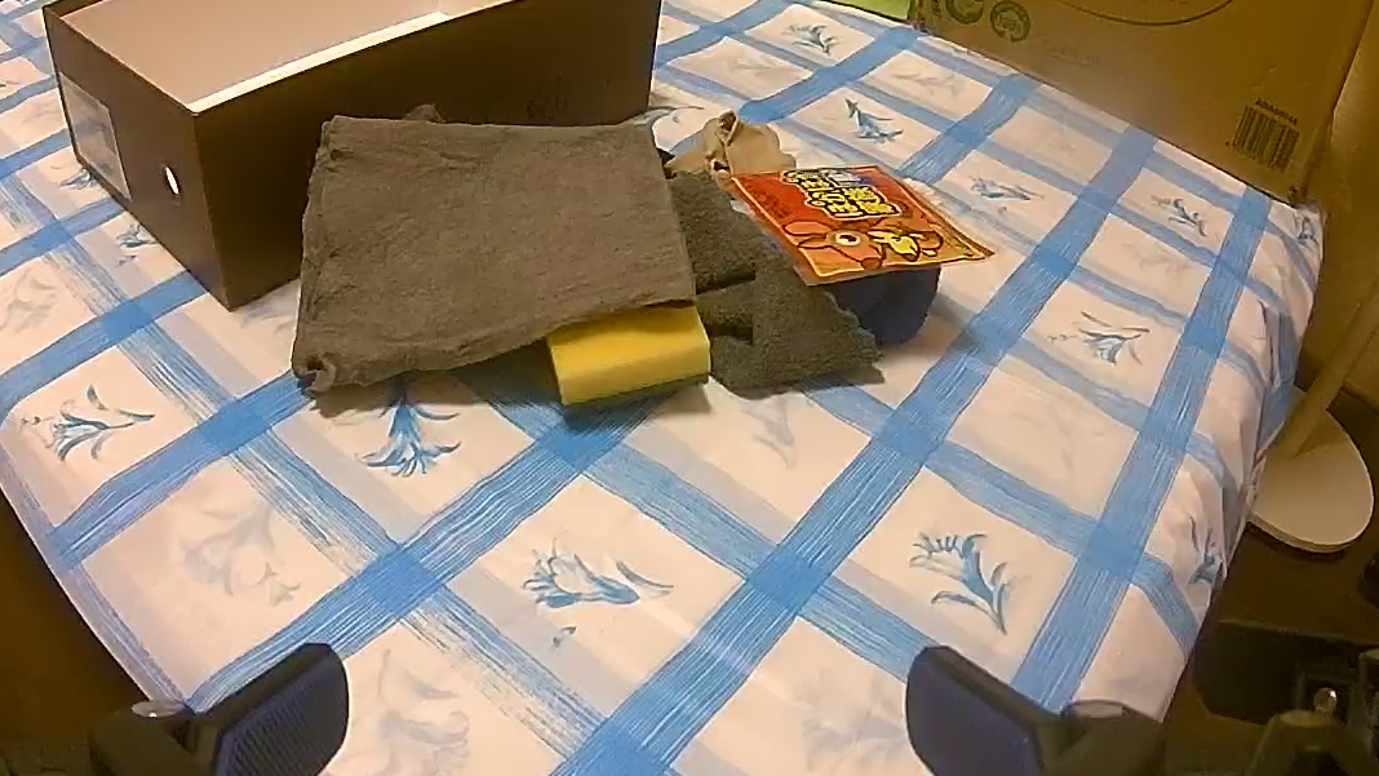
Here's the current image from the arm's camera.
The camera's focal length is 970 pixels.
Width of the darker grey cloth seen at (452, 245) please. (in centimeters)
About 18.4 centimeters.
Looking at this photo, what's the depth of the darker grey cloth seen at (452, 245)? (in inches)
About 18.0 inches.
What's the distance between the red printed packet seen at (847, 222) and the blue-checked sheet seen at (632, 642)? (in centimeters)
About 25.5 centimeters.
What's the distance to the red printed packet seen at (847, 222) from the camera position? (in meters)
About 0.493 meters.
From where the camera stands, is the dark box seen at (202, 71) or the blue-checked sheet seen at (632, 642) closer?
The blue-checked sheet.
